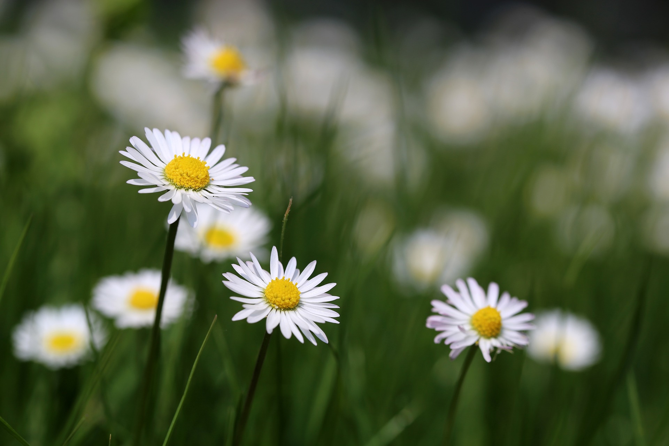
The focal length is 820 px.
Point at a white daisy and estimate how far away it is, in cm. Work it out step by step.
Location: (187, 173)
Edges: (122, 150), (250, 202)
Size in pixels = √((250 − 122)² + (202 − 150)²) = 138 px
Physical size ≈ 2.4 cm
Depth = focal length × physical size ÷ size in pixels = 820 × 2.4 ÷ 138 = 14.3 cm
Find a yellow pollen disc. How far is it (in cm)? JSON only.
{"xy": [187, 172], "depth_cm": 14.0}
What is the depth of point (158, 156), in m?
0.147
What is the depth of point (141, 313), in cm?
18.5
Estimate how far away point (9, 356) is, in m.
0.191
